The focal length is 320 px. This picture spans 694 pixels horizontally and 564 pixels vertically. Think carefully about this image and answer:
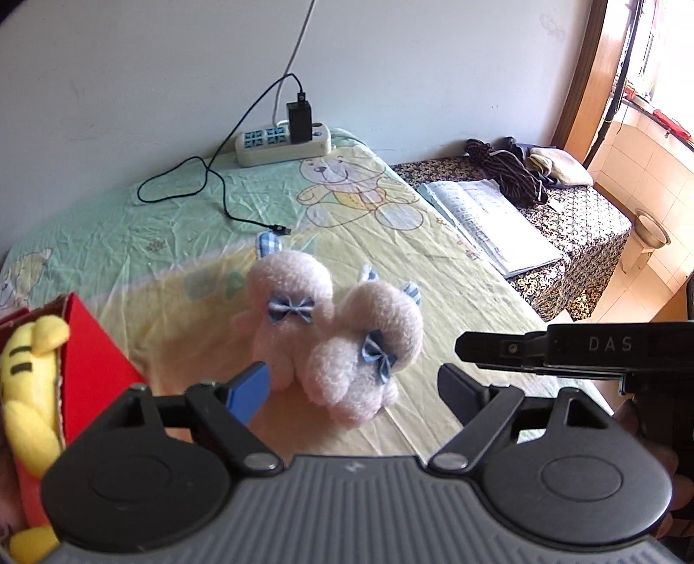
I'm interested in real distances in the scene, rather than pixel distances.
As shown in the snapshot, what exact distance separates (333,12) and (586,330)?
2.030 ft

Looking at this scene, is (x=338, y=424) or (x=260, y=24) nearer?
(x=338, y=424)

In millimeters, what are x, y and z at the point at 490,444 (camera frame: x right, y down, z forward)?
(32, 37, 65)

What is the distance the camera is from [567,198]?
0.780 metres

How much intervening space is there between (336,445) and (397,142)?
69.4cm

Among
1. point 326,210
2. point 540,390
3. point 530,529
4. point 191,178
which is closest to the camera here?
point 530,529

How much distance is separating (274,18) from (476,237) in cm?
55.0

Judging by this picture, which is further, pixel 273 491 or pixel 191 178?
pixel 191 178

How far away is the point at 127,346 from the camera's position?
10.60 inches

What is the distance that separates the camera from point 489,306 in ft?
1.107

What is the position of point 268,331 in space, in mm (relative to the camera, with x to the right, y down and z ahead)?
(-71, 35, 252)

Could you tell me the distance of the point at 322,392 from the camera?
206 millimetres

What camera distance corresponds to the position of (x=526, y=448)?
0.058m

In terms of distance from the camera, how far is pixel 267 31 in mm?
404

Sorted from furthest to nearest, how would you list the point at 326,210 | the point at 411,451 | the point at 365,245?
the point at 326,210 → the point at 365,245 → the point at 411,451

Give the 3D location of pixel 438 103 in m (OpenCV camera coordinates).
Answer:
(0.202, -0.455, 0.685)

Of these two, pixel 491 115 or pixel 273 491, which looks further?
pixel 491 115

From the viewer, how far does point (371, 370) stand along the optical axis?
0.758 ft

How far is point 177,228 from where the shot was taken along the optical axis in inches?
15.42

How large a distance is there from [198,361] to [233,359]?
0.036 m

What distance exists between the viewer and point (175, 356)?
0.271 metres

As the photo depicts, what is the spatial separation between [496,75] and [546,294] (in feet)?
1.990

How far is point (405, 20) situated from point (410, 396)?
26.83 inches
